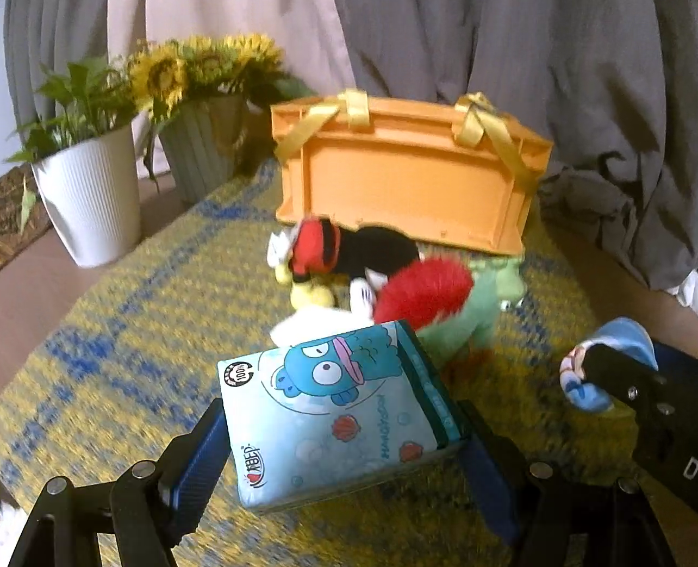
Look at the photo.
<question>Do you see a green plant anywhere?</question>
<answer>yes</answer>
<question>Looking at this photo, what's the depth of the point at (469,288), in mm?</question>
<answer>around 192mm</answer>
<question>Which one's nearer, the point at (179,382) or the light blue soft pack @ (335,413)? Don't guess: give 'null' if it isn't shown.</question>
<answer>the light blue soft pack @ (335,413)</answer>
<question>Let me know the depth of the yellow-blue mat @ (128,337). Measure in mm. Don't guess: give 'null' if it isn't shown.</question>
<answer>around 229mm</answer>
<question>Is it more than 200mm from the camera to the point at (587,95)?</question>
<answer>yes</answer>
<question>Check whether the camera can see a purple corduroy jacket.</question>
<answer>no</answer>
